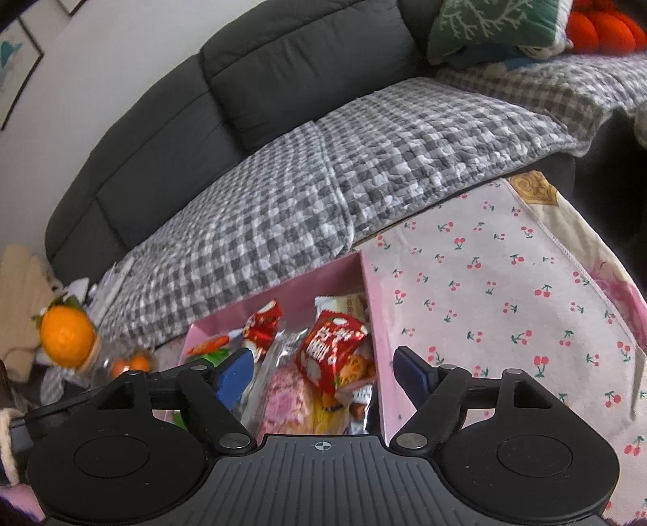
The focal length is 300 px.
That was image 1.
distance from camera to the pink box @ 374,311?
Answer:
24.5 centimetres
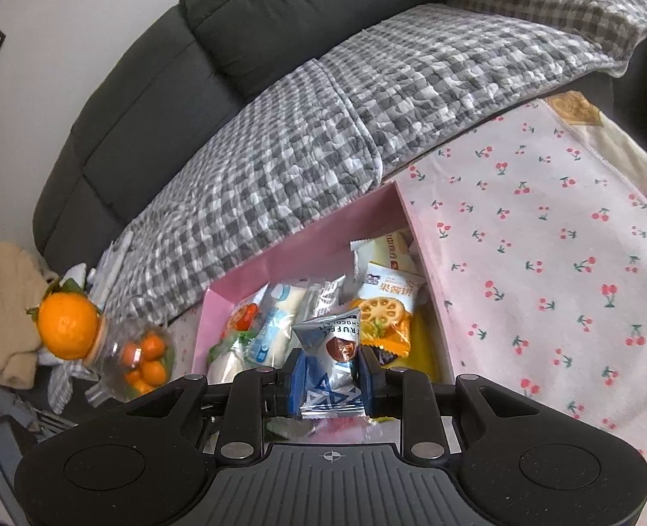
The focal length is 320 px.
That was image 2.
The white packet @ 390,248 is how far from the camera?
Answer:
25.9 centimetres
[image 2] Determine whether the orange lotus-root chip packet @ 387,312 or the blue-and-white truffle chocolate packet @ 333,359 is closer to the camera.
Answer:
The blue-and-white truffle chocolate packet
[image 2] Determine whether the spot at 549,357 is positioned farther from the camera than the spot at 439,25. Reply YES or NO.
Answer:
NO
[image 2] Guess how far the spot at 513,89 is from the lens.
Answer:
26.0 centimetres
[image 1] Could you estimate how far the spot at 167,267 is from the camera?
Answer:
48.1 centimetres
